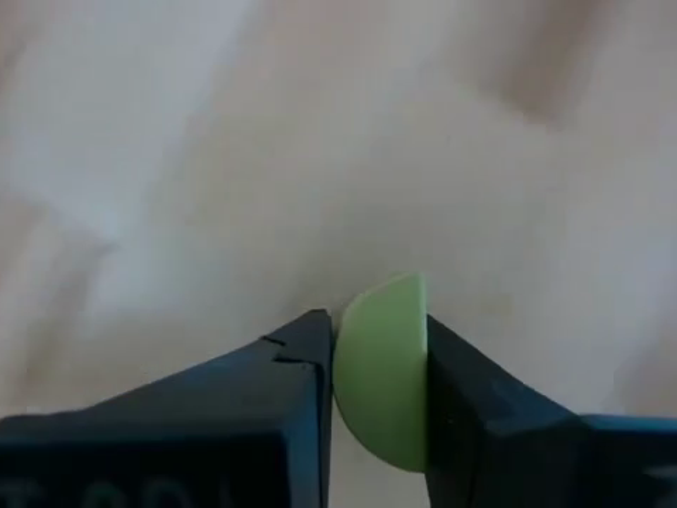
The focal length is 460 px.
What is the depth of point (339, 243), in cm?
11.4
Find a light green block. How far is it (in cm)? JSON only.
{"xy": [378, 370], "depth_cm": 8.2}
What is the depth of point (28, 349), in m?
0.10
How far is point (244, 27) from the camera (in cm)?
11.2
